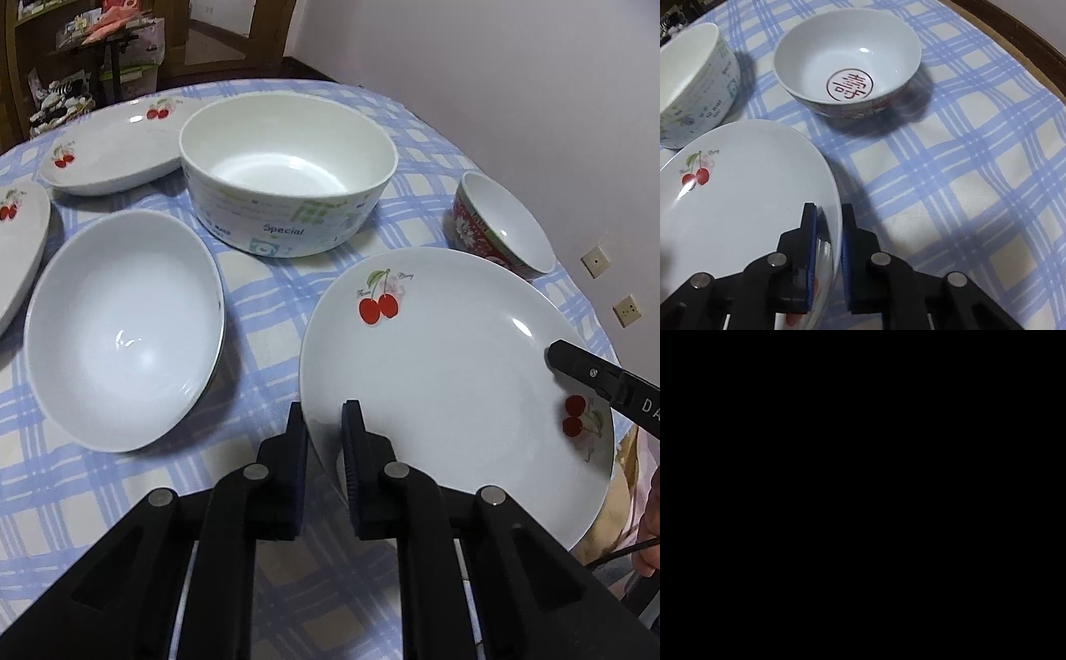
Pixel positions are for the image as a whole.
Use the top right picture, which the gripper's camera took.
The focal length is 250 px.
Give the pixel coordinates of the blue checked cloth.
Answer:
(969,161)

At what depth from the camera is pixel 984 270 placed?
13.9cm

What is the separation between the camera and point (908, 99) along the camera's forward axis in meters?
0.20

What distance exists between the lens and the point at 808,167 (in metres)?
0.14

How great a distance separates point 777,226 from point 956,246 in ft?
0.38

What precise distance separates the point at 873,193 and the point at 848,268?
0.09 m

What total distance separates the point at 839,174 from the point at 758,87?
0.14 m

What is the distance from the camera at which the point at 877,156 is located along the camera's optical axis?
0.599 ft

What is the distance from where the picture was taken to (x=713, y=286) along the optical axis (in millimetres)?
63

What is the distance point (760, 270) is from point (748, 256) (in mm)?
88

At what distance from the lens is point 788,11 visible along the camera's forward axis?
290 millimetres

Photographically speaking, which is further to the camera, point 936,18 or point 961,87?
point 936,18

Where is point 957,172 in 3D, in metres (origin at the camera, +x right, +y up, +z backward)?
(0.067, -0.006, -0.168)

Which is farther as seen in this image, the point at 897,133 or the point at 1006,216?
the point at 897,133

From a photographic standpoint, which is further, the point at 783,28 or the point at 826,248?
the point at 783,28

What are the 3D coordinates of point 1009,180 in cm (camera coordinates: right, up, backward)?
(11.2, -1.4, -16.7)

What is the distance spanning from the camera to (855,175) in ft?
0.59

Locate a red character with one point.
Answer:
[850, 85]

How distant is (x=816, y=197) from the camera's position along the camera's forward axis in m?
0.13
